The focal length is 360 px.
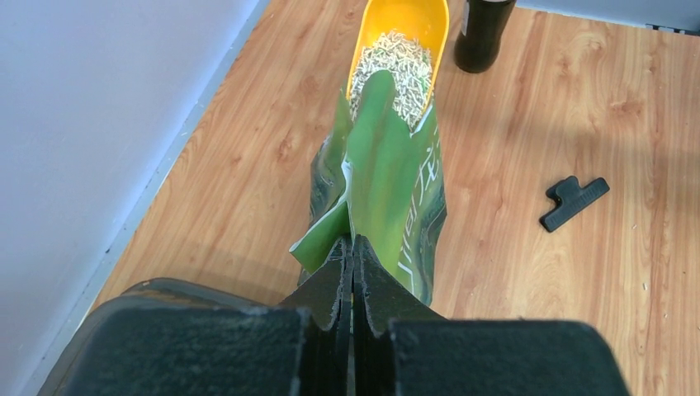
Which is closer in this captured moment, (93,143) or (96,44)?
(96,44)

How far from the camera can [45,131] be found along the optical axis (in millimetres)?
379

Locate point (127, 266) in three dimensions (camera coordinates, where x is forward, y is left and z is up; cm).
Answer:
(47.0, 30.4, -8.6)

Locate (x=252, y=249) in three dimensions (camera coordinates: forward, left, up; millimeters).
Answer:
(464, 135, -63)

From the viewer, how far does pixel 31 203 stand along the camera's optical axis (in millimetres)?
387

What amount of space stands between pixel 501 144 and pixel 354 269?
17.50 inches

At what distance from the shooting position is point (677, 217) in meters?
0.43

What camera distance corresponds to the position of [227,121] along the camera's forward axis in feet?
1.78

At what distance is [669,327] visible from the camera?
389 mm

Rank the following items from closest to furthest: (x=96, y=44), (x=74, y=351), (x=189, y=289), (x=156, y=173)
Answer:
(x=74, y=351) < (x=189, y=289) < (x=96, y=44) < (x=156, y=173)

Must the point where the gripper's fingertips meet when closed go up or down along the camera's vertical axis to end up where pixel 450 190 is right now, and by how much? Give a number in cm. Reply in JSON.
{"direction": "up", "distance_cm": 3.1}

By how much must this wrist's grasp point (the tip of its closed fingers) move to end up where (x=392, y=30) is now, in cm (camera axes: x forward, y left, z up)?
(8.9, -2.6, 13.2)

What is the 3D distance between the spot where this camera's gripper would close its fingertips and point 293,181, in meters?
0.36

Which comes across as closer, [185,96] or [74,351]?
[74,351]

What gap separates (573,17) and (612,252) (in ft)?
1.26

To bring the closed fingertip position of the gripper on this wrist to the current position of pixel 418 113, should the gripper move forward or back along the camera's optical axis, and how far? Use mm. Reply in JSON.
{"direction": "forward", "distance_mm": 76}

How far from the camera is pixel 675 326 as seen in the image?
15.29 inches

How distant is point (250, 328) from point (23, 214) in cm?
49.6

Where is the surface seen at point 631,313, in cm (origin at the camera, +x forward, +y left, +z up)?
(39.7, -30.9, -12.7)

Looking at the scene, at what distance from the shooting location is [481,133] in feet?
1.64

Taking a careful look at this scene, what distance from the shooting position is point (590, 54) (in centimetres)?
53.4

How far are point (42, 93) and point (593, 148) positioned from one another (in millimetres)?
657

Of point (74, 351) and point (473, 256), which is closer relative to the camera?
point (74, 351)

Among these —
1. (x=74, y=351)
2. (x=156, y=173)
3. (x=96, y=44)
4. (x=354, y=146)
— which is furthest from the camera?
(x=156, y=173)

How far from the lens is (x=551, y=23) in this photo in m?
0.56

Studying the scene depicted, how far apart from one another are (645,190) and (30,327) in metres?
0.78

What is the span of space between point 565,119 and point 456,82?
0.16 m
